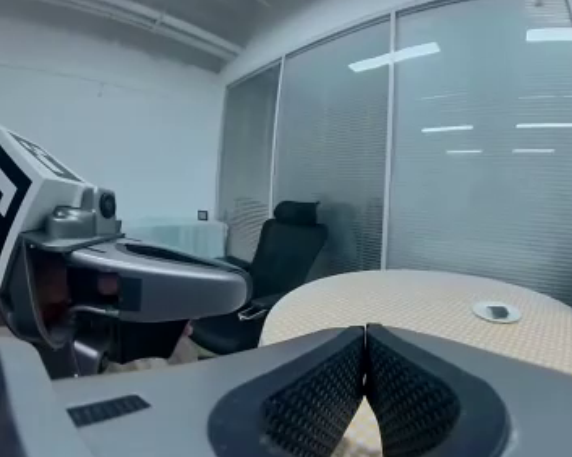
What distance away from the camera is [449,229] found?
3.489ft

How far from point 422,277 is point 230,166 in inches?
88.48

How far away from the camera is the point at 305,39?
174.4 cm

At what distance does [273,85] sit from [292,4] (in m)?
0.87

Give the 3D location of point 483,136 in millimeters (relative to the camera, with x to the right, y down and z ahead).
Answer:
(941, -450, 881)

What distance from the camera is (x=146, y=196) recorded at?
2.63 m

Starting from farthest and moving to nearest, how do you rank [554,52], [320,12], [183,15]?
1. [183,15]
2. [320,12]
3. [554,52]

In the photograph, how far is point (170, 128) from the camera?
2667 mm

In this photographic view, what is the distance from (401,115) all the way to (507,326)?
3.973 ft

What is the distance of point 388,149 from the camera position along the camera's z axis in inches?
50.53

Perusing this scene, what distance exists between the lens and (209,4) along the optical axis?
2.41m

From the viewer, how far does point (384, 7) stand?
1.19 metres

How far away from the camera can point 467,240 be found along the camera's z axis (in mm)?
996

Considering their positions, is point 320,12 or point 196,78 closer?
point 320,12

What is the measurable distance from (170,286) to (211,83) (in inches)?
131.73

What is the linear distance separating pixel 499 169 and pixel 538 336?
83.0 centimetres

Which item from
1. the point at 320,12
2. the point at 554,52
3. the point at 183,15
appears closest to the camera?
the point at 554,52

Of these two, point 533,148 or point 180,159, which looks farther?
point 180,159

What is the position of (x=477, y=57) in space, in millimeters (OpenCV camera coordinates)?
(941, -911, 833)

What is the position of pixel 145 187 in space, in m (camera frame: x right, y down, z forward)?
(-1.528, -0.408, 2.615)

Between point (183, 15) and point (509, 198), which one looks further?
point (183, 15)

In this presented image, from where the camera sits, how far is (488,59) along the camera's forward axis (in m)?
0.79

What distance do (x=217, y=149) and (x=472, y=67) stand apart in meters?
2.65
